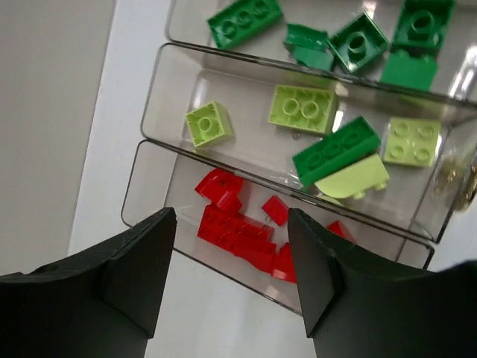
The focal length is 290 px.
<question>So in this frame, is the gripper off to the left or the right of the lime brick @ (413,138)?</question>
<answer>left</answer>
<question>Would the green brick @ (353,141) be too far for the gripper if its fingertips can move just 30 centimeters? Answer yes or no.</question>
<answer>No</answer>
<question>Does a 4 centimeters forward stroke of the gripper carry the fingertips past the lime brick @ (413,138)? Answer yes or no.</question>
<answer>No</answer>
